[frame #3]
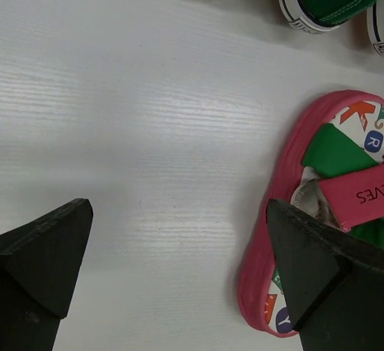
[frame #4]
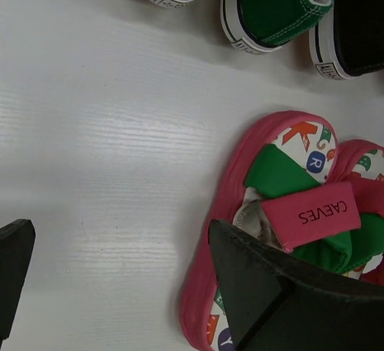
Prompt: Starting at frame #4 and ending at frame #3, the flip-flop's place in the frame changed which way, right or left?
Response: Right

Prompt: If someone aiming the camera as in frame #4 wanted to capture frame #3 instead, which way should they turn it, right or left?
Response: Left

